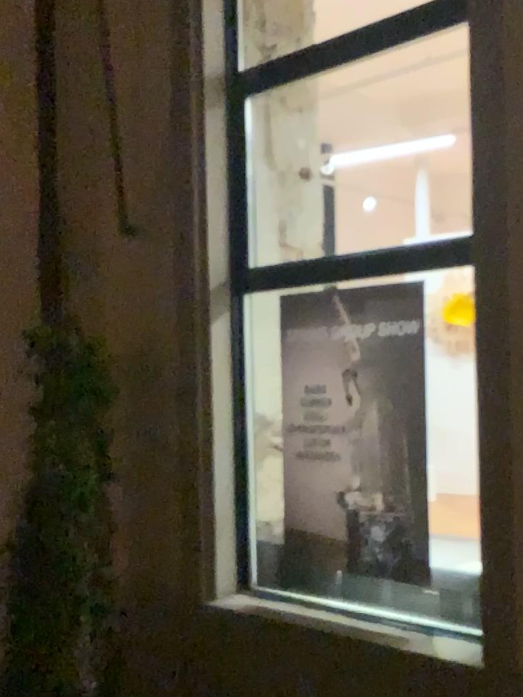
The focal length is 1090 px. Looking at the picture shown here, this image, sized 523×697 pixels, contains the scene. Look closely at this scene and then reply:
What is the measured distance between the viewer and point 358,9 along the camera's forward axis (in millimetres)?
4310

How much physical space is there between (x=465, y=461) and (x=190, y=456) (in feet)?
4.86

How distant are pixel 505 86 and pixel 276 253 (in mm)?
1628

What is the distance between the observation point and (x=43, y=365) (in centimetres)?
478

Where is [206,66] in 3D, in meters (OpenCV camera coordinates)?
(-0.24, -1.22, 4.76)

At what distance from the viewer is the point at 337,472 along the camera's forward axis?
4296mm

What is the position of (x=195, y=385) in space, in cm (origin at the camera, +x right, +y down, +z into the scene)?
(-28, 16, 475)

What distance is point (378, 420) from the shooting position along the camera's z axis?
4.15 meters

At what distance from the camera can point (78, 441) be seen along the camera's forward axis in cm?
467

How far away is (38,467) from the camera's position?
4701mm

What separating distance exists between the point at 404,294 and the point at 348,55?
967 mm

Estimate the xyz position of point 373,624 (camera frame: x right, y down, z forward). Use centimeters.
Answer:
(41, 101, 396)

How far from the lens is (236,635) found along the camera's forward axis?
4469mm

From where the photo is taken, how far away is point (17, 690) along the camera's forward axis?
4631 millimetres

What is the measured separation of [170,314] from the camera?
16.1 feet
